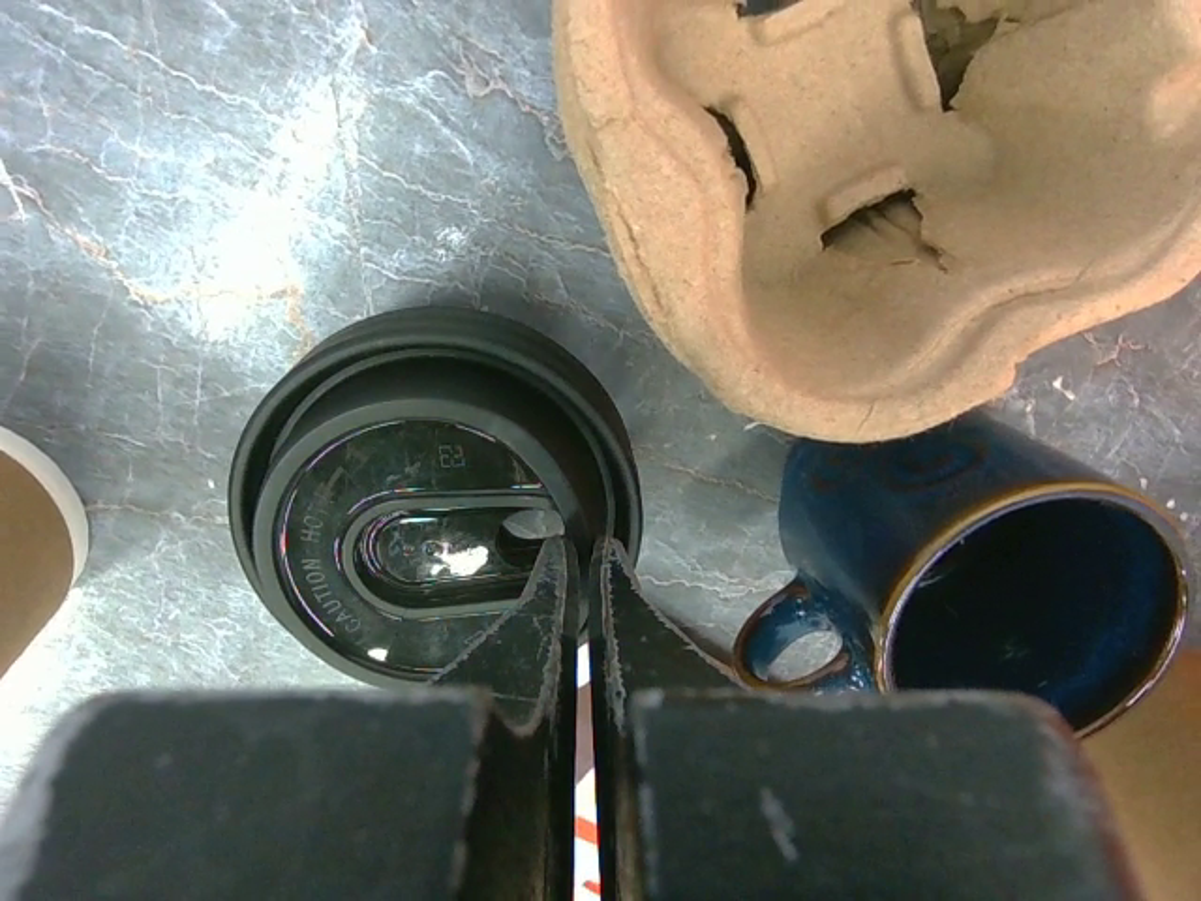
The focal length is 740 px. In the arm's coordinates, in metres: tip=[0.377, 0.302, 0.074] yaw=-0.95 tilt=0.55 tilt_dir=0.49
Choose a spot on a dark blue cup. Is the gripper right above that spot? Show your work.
Dark blue cup: pixel (941, 605)
Going straight down, the gripper lands at: (571, 460)
Error right in the image ≈ 0.088 m
Error up in the image ≈ -0.026 m
Image right, in the arm's axes = (cos(yaw), sin(yaw)) = (cos(-0.95), sin(-0.95)) = (0.582, -0.813)
Image up, in the arm's axes = (-sin(yaw), cos(yaw)) = (0.813, 0.582)
Move = error right × image right + error up × image up = 0.088 × (0.582, -0.813) + (-0.026) × (0.813, 0.582) = (0.030, -0.087) m
Target = tip + move = (0.377, 0.302) + (0.030, -0.087) = (0.407, 0.215) m
Distance to move = √(0.030² + (-0.087)²) = 0.092 m
Lined up (within 0.02 m)? 0.092 ≥ 0.02, so no
